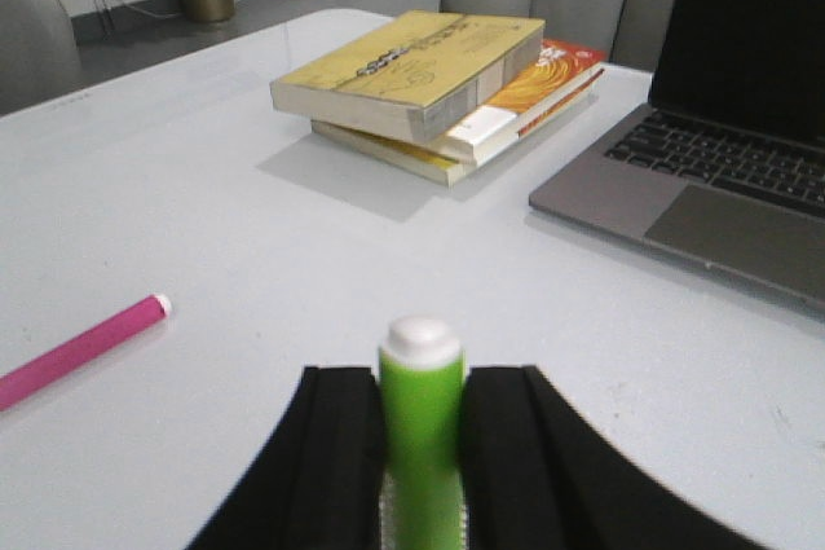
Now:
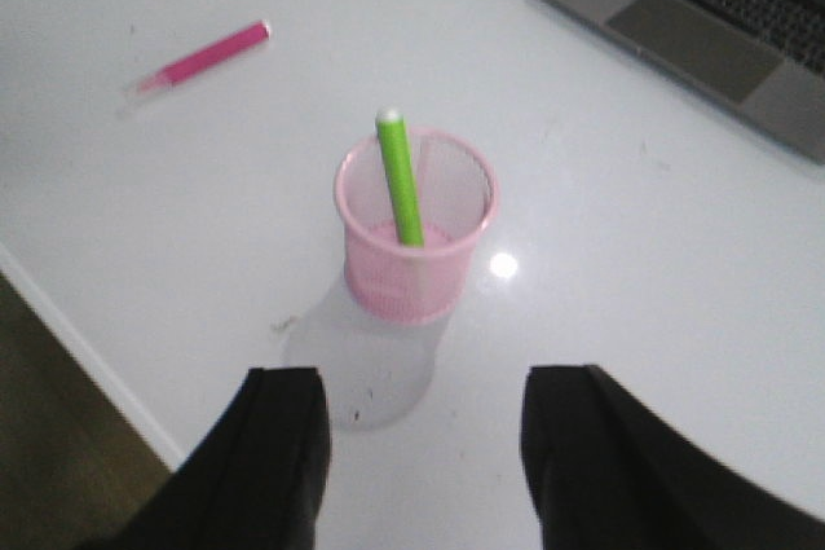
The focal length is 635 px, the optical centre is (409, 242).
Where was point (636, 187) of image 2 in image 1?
[802, 491]
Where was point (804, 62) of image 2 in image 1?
out of view
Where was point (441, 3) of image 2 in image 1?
[416, 238]
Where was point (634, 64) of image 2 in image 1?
[706, 284]
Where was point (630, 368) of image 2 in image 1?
out of view
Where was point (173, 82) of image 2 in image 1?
out of view
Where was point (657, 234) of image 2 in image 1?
out of view
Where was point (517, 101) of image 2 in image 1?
[554, 362]
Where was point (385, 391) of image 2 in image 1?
out of view
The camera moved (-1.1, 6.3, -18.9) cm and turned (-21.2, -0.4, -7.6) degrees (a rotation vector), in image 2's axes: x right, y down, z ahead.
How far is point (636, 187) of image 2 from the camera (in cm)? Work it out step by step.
In image 1: (802, 491)
Lens distortion: small
Corrected for the turn = (802, 491) rotated by (21.2, 0.4, 7.6) degrees = (757, 291)
Parallax in x = 757 - 636 = 121 px
Pixels from centre = 757 - 409 = 348 px
Depth = (focal length · move right - pixels from centre · move ahead) / parallax = (635 · (-1.1) - 348 · (-18.9)) / 121 = (-698.5 - (-6577.2)) / 121 = 5878.7 / 121 = 48.6 cm
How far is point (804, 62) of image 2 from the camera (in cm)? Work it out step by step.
In image 1: out of view, so can't triangulate
Estimated depth ≈ 56.0 cm
